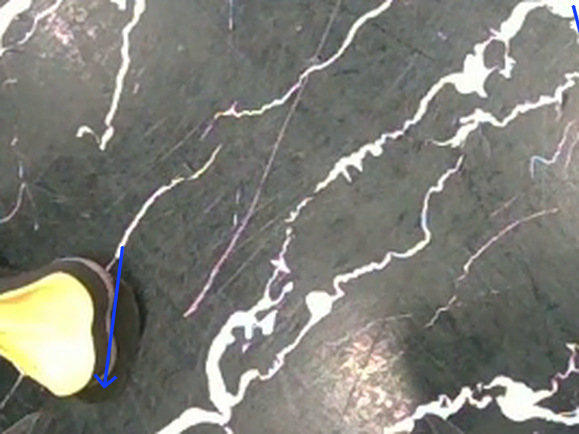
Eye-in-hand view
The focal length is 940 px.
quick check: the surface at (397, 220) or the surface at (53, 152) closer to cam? The surface at (397, 220) sits closer.
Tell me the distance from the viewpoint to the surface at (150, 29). 271 millimetres from the camera.
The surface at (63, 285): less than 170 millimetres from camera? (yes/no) no
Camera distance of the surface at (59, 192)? Somewhere near 278 millimetres.
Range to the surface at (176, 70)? Around 267 millimetres.
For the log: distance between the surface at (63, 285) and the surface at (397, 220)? I'd say 90 millimetres.
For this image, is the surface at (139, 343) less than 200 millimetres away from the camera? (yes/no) no
